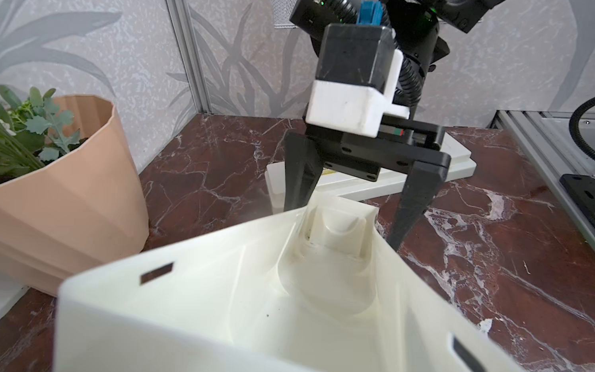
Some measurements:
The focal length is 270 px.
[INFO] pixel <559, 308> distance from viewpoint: 32 centimeters
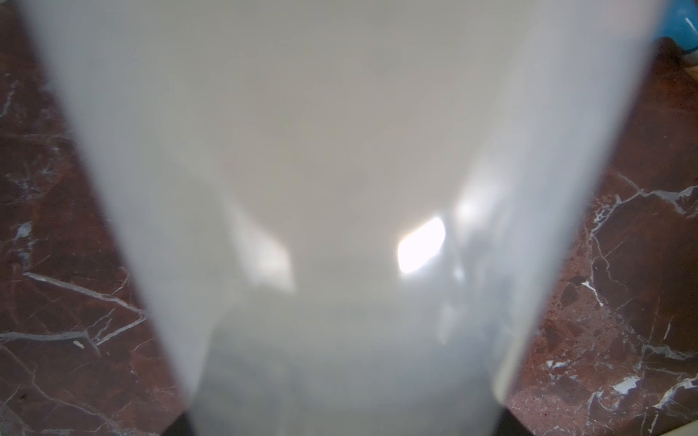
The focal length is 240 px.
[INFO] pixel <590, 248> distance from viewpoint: 18 centimeters
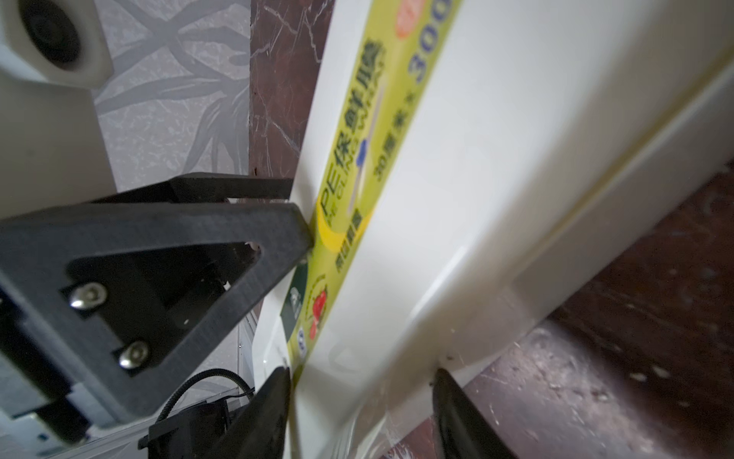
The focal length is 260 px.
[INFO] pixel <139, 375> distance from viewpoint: 8 centimeters
